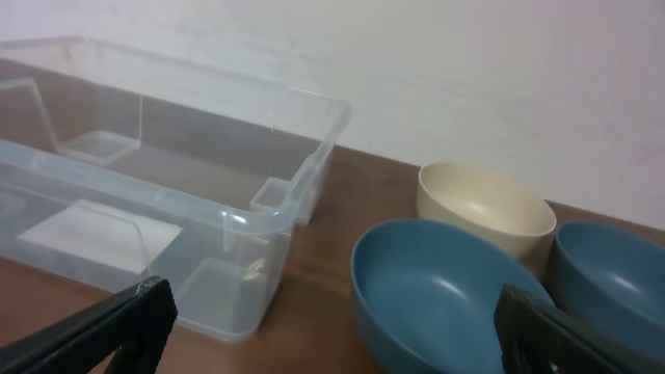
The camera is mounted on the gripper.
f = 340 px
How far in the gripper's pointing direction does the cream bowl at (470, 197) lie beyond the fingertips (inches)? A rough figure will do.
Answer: 15
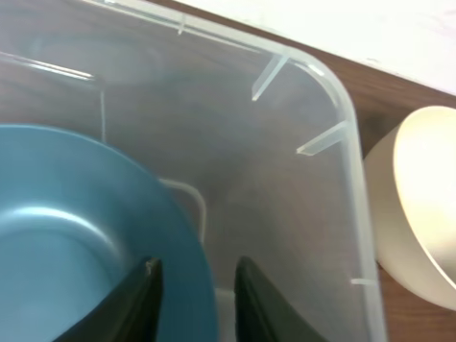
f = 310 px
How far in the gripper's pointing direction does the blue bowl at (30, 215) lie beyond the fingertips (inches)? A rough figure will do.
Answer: 2
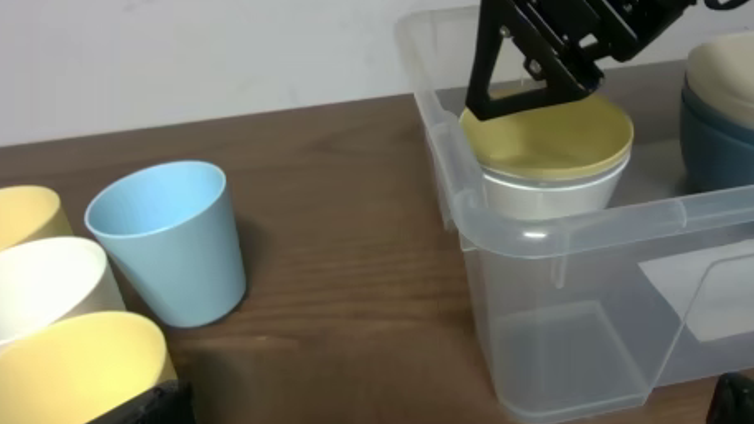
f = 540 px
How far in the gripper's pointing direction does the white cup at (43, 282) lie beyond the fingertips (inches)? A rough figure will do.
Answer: 7
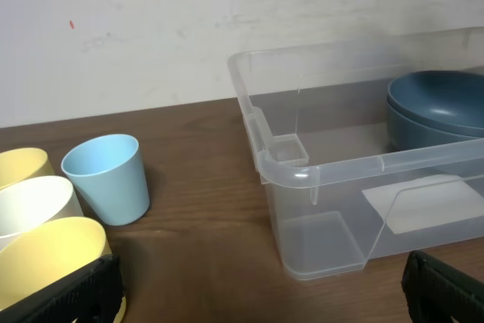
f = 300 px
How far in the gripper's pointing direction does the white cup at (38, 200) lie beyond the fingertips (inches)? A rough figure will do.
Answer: 7
